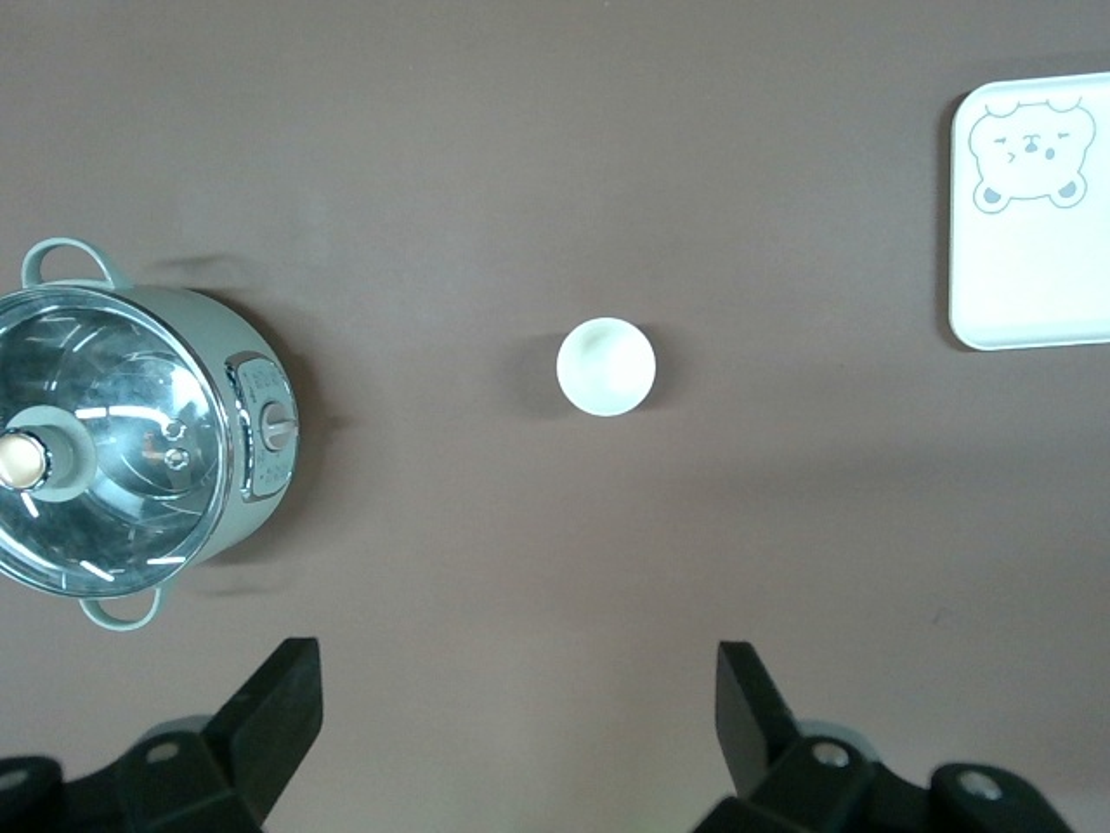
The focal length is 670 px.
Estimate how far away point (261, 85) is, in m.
0.591
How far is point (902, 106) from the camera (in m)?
0.567
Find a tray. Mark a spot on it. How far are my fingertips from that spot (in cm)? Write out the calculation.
Where the fingertips would meet: at (518, 678), depth ≈ 16.4 cm
Tray: at (1031, 139), depth ≈ 56.1 cm
Forward = object depth - fingertip depth = 56.1 - 16.4 = 39.7 cm
Right of the fingertips ≈ 40.7 cm
Down from the fingertips ≈ -30.2 cm
Distance = √(forward² + right² + down²) = √(39.7² + 40.7² + (-30.2)²) = 64.4 cm
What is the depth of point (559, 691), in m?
0.661
